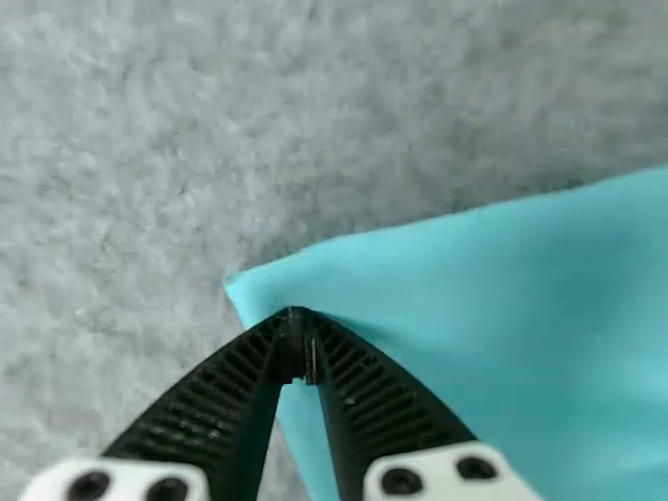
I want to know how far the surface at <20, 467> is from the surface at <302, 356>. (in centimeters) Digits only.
9.6
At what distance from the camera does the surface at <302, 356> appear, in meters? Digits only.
0.114
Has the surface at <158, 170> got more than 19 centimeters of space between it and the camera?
no
